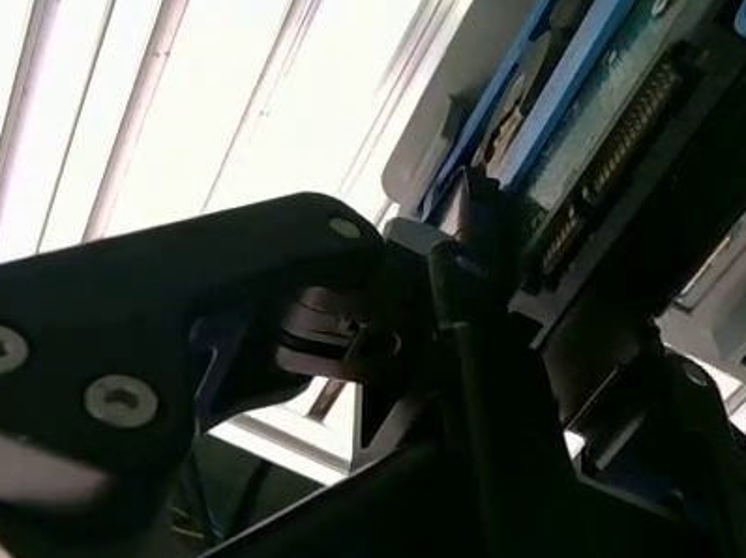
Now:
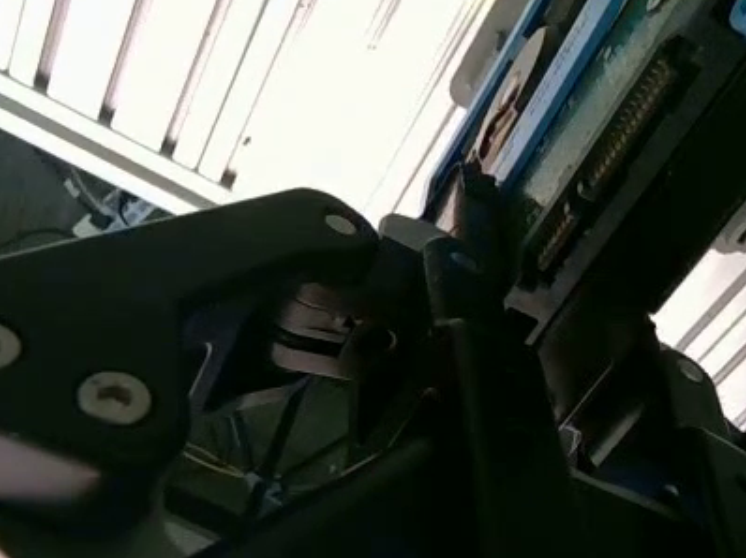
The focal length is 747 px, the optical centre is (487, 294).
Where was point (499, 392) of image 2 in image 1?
on the gripper
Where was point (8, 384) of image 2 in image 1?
on the gripper
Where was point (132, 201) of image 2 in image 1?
hidden
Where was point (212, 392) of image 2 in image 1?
on the gripper
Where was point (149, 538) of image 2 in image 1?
on the gripper
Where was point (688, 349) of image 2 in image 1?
hidden
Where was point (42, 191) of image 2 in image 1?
out of view
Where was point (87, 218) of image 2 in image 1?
hidden
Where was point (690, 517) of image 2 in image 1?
on the gripper
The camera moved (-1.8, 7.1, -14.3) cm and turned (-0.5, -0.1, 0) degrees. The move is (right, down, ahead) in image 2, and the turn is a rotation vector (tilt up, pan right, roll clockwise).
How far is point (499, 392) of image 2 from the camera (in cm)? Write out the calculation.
Match in image 1: it moves with the camera, so can't triangulate
Depth by eye ≈ 8.9 cm
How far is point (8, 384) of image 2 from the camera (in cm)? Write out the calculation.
Match in image 1: it moves with the camera, so can't triangulate
Depth by eye ≈ 6.5 cm
